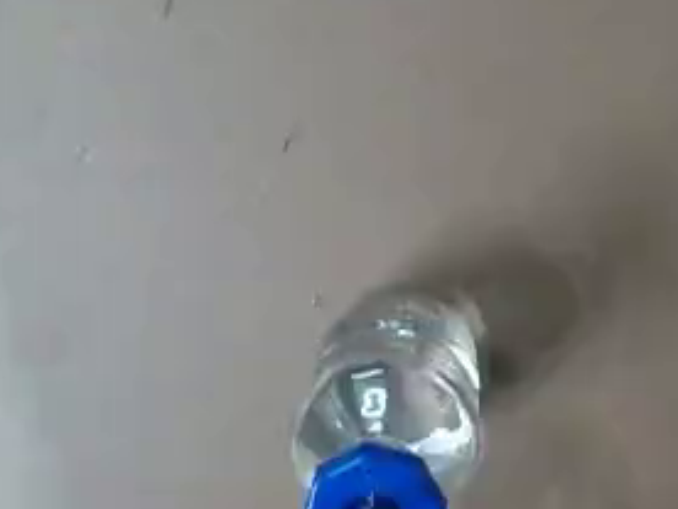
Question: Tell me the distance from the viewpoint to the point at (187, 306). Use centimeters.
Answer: I'd say 33.4 centimeters.

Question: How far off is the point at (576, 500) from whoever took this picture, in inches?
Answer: Around 13.3 inches.

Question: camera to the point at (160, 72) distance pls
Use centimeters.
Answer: Roughly 31.4 centimeters.

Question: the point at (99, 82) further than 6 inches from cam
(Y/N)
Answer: Y

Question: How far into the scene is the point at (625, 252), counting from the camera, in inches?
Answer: Close to 12.3 inches.

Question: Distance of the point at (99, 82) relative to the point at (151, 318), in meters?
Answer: That's roughly 0.080 meters.

